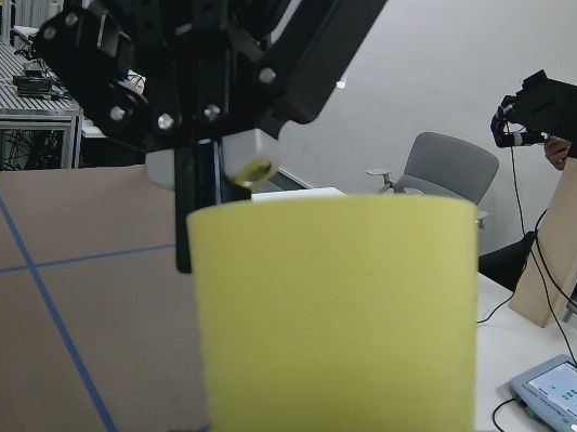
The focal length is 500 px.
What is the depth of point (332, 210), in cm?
10.7
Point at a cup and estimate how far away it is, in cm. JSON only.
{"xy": [336, 301], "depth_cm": 10.7}
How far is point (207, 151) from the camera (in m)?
0.165
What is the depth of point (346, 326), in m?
0.107
